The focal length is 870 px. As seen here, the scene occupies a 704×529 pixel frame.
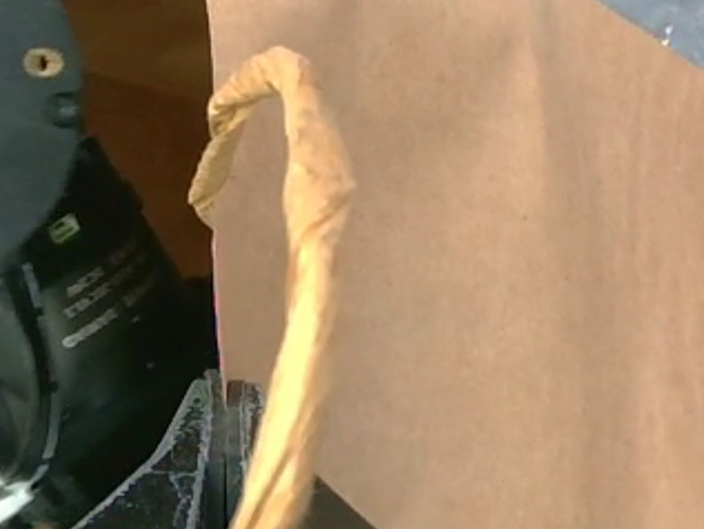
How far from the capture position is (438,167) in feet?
0.660

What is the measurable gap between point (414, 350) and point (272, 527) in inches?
4.47

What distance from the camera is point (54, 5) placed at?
0.121 m

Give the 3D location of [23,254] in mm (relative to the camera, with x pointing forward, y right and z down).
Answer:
(189, -74, -2)

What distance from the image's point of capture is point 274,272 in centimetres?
15.5

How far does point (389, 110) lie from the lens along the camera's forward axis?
189mm

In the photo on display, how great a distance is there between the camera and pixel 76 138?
125 millimetres

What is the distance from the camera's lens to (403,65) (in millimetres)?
194

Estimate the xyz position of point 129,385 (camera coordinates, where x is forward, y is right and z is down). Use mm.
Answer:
(202, -53, 29)

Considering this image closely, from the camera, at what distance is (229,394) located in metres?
0.135

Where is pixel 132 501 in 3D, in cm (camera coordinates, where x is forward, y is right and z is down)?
(9.2, -2.4, 2.6)

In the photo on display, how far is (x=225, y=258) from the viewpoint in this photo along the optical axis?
0.148 metres

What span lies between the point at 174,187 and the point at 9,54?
16.2 cm

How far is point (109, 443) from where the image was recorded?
0.190 m
